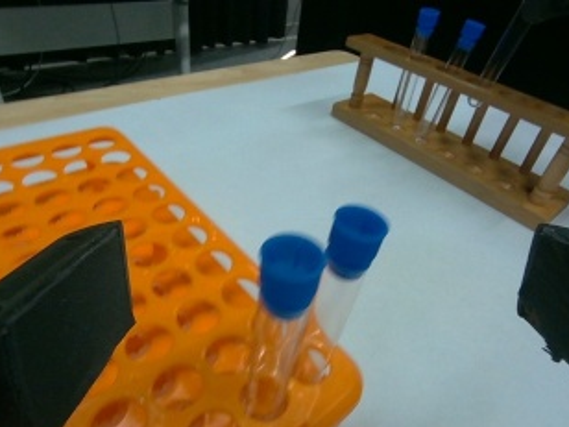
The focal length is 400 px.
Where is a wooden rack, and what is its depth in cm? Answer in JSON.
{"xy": [527, 195], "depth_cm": 34.4}
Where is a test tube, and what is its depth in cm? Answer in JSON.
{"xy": [292, 263], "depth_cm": 9.8}
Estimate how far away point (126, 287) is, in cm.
8.4
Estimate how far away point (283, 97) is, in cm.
47.6
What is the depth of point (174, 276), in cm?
18.7
